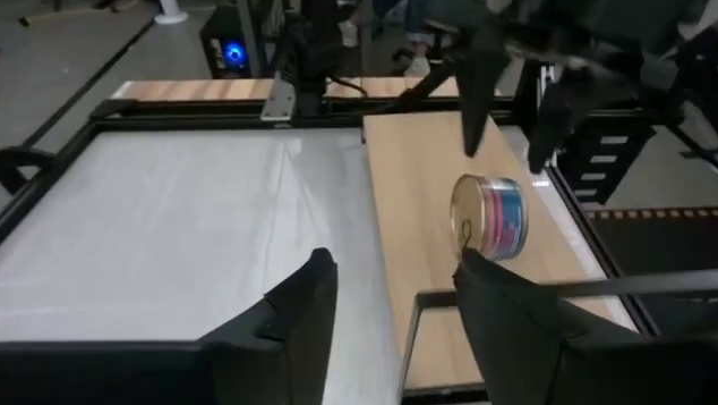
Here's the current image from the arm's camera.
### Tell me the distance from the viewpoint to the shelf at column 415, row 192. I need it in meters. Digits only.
0.452

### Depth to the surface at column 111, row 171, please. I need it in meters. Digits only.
0.556

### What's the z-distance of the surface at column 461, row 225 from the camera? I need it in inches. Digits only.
14.3

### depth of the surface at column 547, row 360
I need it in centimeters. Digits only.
6.1

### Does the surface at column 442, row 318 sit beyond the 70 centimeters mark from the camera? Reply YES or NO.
NO.

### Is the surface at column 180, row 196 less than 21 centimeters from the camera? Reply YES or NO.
NO.

